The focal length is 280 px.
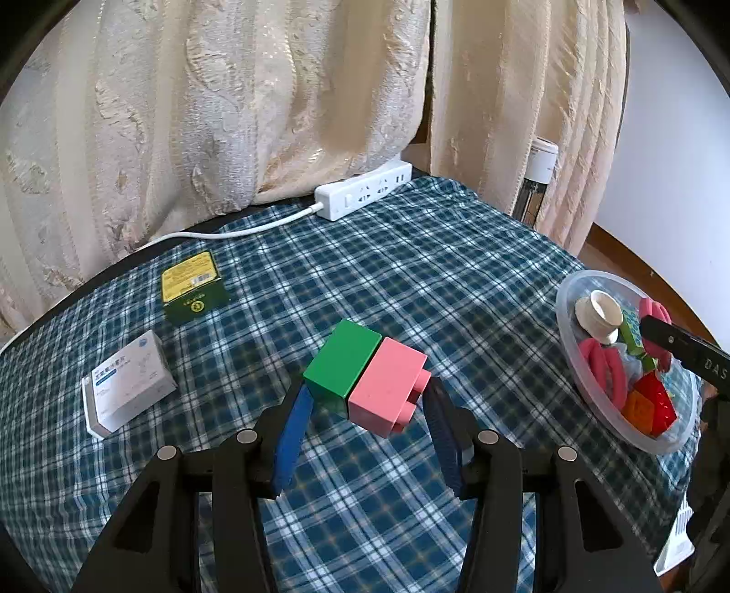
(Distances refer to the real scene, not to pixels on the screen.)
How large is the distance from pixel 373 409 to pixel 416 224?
30.5 cm

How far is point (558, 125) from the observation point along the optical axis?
0.538 meters

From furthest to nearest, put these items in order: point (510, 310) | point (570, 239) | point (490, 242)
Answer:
1. point (570, 239)
2. point (490, 242)
3. point (510, 310)

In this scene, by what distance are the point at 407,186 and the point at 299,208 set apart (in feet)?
0.576

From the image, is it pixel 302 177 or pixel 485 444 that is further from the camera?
pixel 302 177

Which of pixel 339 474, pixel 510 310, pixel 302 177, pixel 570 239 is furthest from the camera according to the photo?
pixel 570 239

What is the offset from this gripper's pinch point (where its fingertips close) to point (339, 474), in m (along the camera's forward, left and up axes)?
(0.023, 0.017, -0.068)

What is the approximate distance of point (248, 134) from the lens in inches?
10.47

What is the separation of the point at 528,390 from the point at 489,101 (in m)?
0.505

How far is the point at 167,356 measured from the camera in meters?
0.208

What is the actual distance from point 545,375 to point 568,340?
0.035 metres

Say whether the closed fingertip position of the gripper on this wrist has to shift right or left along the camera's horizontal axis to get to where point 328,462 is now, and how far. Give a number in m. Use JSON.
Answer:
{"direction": "left", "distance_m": 0.024}

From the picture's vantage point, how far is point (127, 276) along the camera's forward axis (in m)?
0.289

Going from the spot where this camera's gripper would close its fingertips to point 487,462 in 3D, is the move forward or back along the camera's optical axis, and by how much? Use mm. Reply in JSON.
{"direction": "back", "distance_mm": 64}

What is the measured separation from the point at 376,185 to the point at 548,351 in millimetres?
318

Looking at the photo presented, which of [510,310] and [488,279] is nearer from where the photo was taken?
[510,310]

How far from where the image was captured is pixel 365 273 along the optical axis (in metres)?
0.284

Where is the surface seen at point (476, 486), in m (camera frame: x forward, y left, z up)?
(0.062, -0.030, -0.049)

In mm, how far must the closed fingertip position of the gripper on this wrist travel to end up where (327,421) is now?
68

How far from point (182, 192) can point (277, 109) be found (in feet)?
0.545

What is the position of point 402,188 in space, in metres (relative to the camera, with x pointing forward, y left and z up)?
(0.421, -0.058, 0.194)

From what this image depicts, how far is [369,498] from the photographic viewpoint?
0.143 meters

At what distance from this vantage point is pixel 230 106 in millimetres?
221

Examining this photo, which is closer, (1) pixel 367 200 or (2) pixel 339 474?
(2) pixel 339 474

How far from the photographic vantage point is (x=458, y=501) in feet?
0.454

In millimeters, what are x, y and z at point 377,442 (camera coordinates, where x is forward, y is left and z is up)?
(168, -7, -87)

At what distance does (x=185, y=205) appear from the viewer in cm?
32.3
